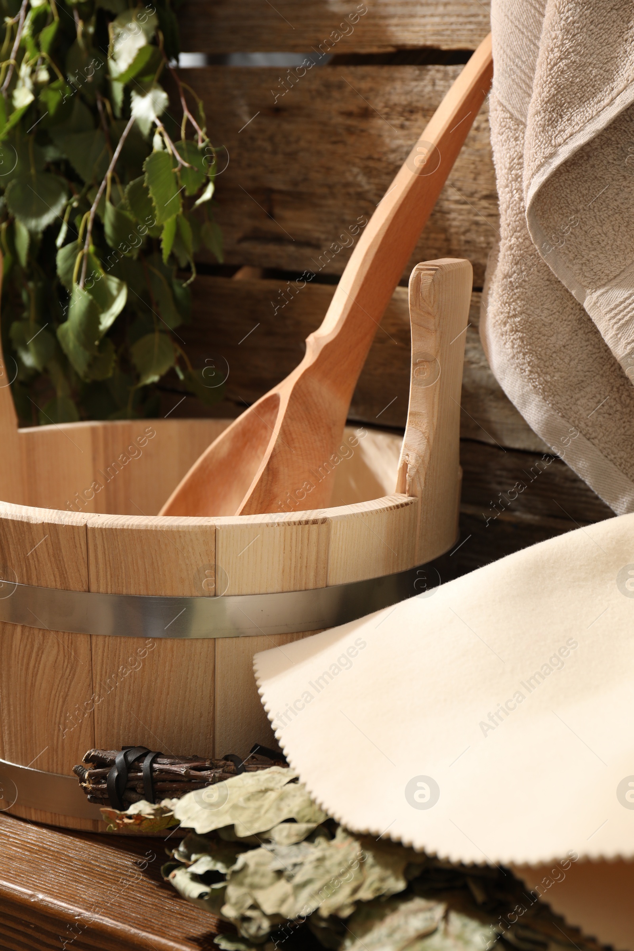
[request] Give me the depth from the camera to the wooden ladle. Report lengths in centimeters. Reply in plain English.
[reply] It's 78.1 cm away.
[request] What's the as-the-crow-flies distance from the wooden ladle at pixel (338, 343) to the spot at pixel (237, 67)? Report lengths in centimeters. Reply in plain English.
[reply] I'd say 30.6 cm.
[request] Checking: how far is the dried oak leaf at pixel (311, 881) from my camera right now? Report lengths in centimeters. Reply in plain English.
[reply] 55.3 cm, roughly.
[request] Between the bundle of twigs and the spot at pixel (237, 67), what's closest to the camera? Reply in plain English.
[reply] Going with the bundle of twigs.
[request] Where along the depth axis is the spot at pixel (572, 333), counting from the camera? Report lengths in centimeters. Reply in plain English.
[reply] 70.4 cm from the camera.
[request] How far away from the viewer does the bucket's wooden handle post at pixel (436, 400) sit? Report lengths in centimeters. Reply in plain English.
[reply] Somewhere near 69.0 cm.
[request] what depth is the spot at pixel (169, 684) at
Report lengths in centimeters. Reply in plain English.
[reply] That's 64.1 cm.
